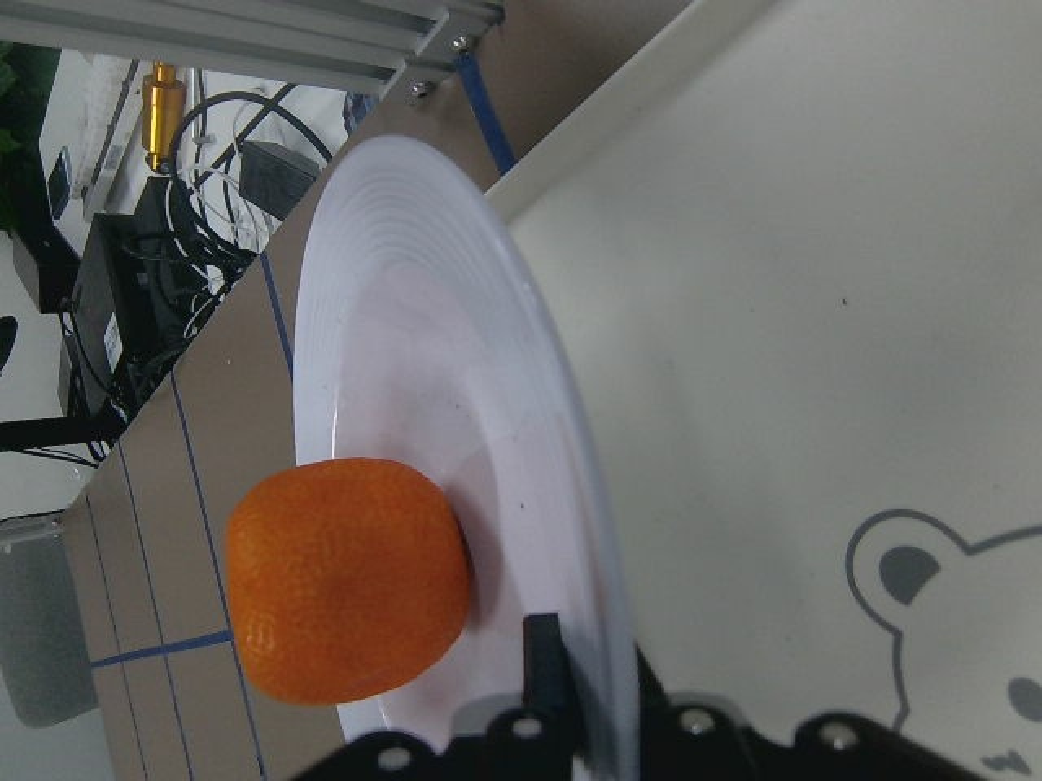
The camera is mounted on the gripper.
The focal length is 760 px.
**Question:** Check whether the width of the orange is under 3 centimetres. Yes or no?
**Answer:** No

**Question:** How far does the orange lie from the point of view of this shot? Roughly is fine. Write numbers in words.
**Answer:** Twenty-one centimetres

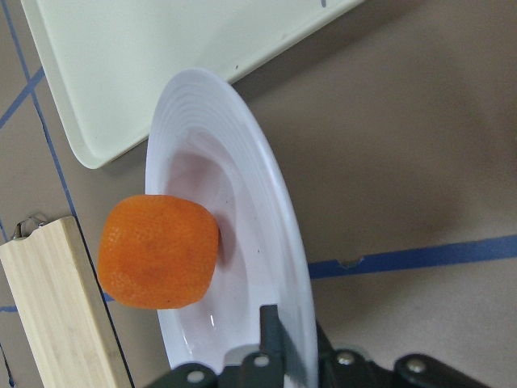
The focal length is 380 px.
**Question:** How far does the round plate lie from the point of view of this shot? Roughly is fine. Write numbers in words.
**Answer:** Twenty-one centimetres

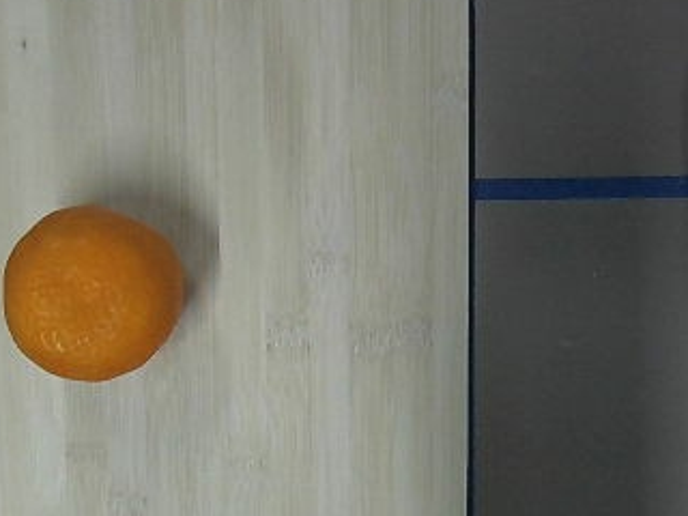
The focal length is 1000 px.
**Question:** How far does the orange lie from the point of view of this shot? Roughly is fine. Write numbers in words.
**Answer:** Thirty-nine centimetres

